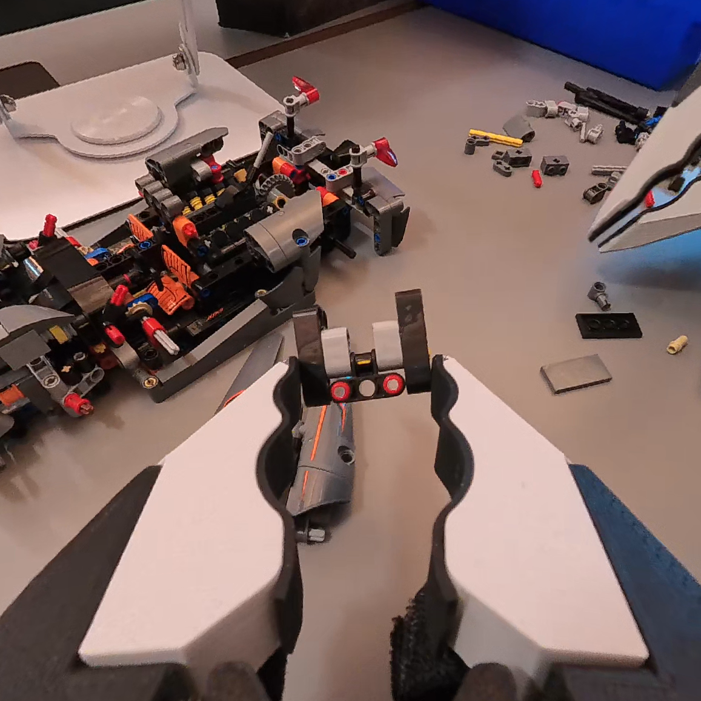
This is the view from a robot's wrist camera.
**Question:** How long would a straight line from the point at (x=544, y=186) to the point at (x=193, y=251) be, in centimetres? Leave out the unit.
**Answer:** 24.2

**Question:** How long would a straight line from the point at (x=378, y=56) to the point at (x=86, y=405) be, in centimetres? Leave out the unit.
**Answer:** 40.2

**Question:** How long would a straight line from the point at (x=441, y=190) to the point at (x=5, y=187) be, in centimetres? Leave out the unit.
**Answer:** 28.7

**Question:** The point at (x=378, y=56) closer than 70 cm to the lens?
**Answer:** yes

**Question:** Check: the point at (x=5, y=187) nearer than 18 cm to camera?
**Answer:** no

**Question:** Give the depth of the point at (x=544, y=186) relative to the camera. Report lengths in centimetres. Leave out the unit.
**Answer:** 34.9

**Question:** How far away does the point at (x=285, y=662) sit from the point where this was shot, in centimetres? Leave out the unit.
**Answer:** 16.4

